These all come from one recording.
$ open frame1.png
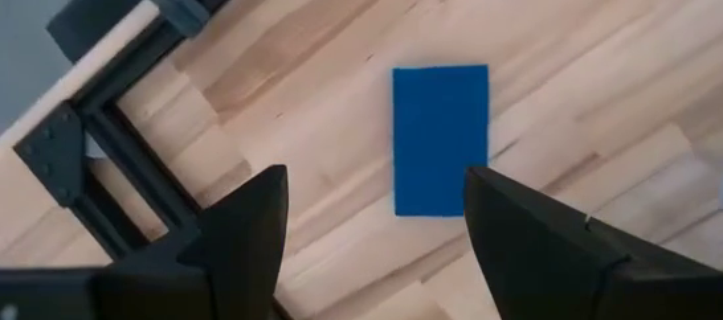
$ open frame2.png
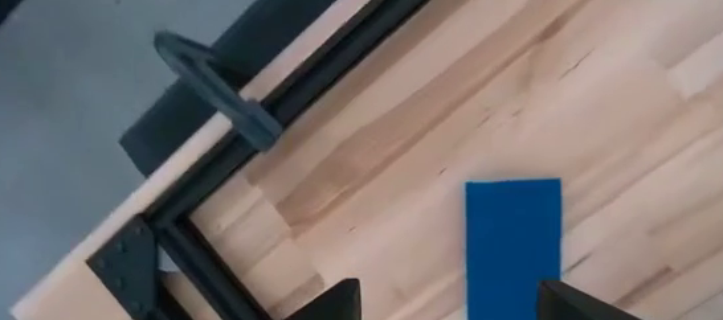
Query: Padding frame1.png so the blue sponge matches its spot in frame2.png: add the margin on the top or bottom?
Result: top
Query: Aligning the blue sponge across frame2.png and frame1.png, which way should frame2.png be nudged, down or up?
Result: up
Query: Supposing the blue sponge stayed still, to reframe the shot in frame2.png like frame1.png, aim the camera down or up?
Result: down
